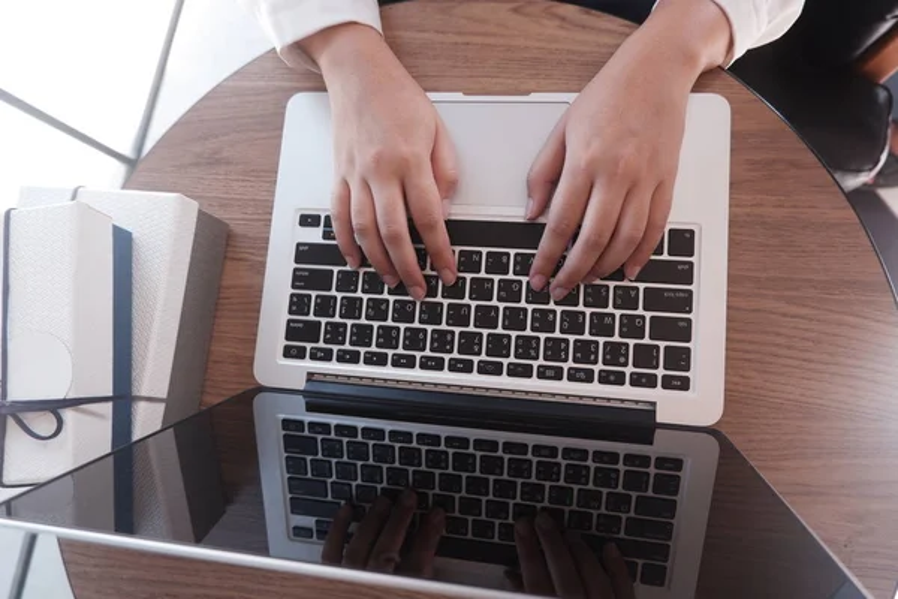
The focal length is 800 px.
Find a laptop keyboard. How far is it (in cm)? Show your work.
Pixel: (496, 313)
Opposite edges: (289, 301), (690, 322)
Apparent size = √((690 - 289)² + (322 - 301)²) = 402 px
Real size ≈ 26.9 cm
Depth = focal length · real size / apparent size = 800 · 26.9 / 402 = 53.5 cm
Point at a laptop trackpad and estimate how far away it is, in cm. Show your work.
Pixel: (497, 150)
Opposite edges: (469, 211), (517, 102)
Apparent size = √((517 - 469)² + (211 - 102)²) = 119 px
Real size ≈ 8.5 cm
Depth = focal length · real size / apparent size = 800 · 8.5 / 119 = 57.1 cm
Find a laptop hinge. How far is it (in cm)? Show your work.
Pixel: (485, 411)
Opposite edges: (306, 390), (653, 423)
Apparent size = √((653 - 306)² + (423 - 390)²) = 349 px
Real size ≈ 22.8 cm
Depth = focal length · real size / apparent size = 800 · 22.8 / 349 = 52.3 cm
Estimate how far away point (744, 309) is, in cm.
54.2
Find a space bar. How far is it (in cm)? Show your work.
Pixel: (490, 234)
Opposite edges: (409, 231), (541, 235)
Apparent size = √((541 - 409)² + (235 - 231)²) = 132 px
Real size ≈ 9.0 cm
Depth = focal length · real size / apparent size = 800 · 9.0 / 132 = 54.5 cm
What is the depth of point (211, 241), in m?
0.599
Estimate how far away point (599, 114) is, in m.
0.544
